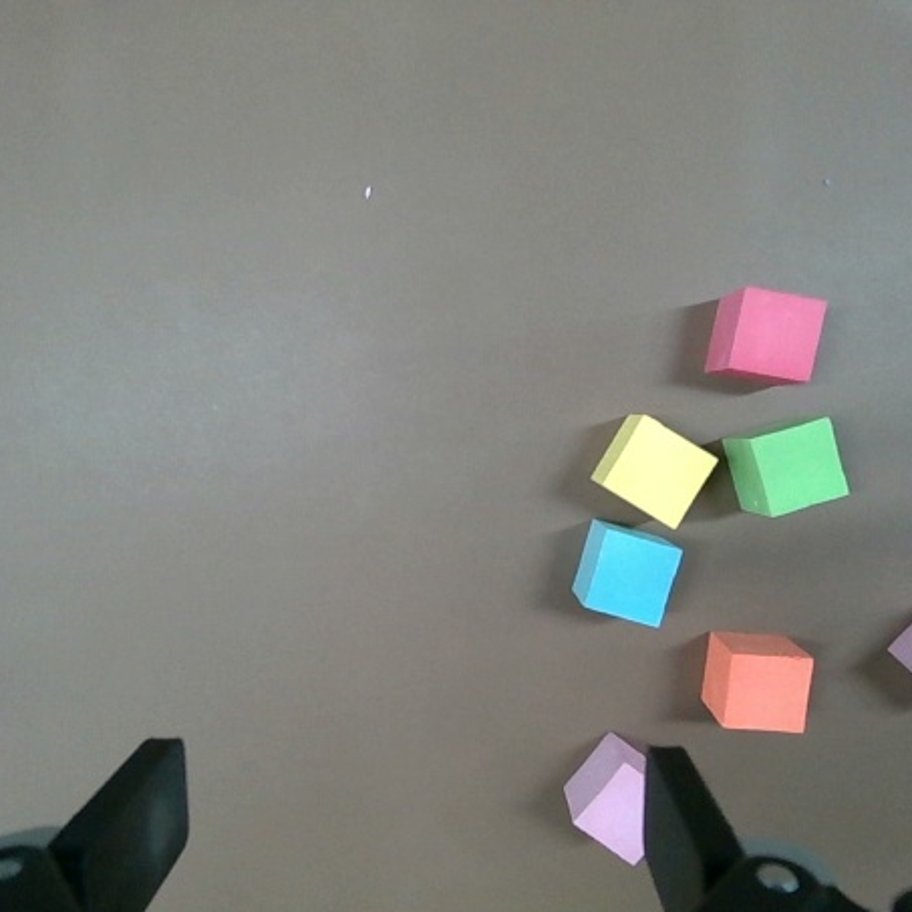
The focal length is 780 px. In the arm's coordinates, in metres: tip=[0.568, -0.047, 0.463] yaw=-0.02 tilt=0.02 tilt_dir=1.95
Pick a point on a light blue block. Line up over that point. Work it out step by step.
Light blue block: pixel (627, 572)
Spot straight below the gripper: (458, 529)
Error right in the image ≈ 0.125 m
Error up in the image ≈ -0.028 m
Image right, in the arm's axes = (cos(yaw), sin(yaw)) = (cos(-0.02), sin(-0.02)) = (1.000, -0.020)
Image up, in the arm's axes = (-sin(yaw), cos(yaw)) = (0.020, 1.000)
Move = error right · image right + error up · image up = 0.125 · (1.000, -0.020) + (-0.028) · (0.020, 1.000) = (0.124, -0.030) m
Goal = tip + move = (0.568, -0.047) + (0.124, -0.030) = (0.692, -0.077) m
Distance to move = √(0.124² + (-0.030)²) = 0.128 m
Lined up already (within 0.02 m)? 0.128 ≥ 0.02, so no
